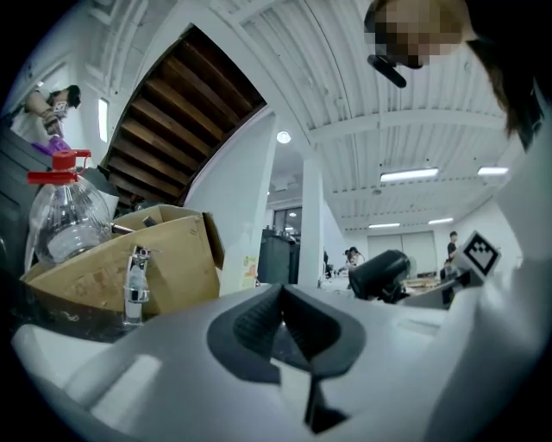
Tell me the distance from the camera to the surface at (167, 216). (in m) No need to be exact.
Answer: Roughly 0.5 m
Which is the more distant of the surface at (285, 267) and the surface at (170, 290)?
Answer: The surface at (285, 267)
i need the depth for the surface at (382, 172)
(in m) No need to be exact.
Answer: Roughly 2.2 m
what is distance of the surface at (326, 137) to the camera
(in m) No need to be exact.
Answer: Roughly 1.6 m
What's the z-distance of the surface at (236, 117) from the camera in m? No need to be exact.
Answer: Roughly 1.3 m
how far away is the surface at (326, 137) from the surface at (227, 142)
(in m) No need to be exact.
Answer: Roughly 1.4 m
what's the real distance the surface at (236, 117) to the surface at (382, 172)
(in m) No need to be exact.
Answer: Roughly 2.9 m
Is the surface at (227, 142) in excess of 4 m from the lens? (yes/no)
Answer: No
